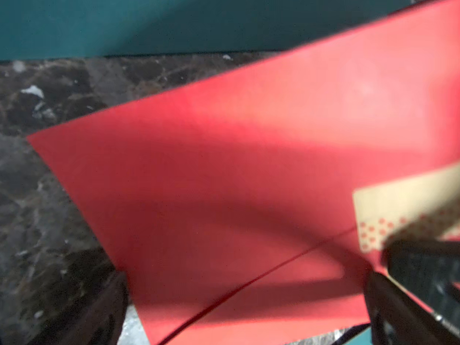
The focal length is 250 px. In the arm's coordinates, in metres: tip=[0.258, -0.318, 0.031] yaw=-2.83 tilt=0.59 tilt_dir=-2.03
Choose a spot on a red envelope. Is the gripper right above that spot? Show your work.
Red envelope: at (212, 176)
Where the gripper would land: (235, 278)
Error right in the image ~ -0.010 m
Error up in the image ~ 0.040 m
Image right, in the arm's axes = (cos(yaw), sin(yaw)) = (cos(-2.83), sin(-2.83)) = (-0.952, -0.307)
Image up, in the arm's axes = (-sin(yaw), cos(yaw)) = (0.307, -0.952)
Move = error right * image right + error up * image up = -0.010 * (-0.952, -0.307) + 0.040 * (0.307, -0.952) = (0.022, -0.035) m
New position = tip + move = (0.258, -0.318) + (0.022, -0.035) = (0.280, -0.353) m
Length of the move = sqrt(0.022**2 + (-0.035)**2) = 0.041 m
Lined up (within 0.02 m)? 0.041 >= 0.02, so no
